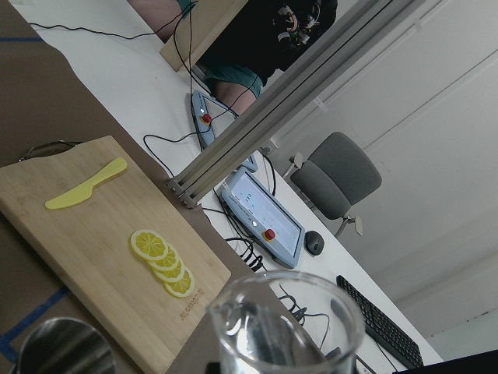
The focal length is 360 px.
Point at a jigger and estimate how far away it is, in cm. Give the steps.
Pixel: (62, 347)
Edge pixels: (22, 345), (109, 345)
Span in the image = 109 - 22 = 87 px
Physical span ≈ 4.2 cm
Depth = focal length × physical span / span in the image = 360 × 4.2 / 87 = 17.4 cm
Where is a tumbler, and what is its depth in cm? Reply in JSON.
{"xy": [284, 327], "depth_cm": 12.9}
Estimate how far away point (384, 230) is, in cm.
265.6
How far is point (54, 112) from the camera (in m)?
0.594
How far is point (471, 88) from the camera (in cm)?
214.9
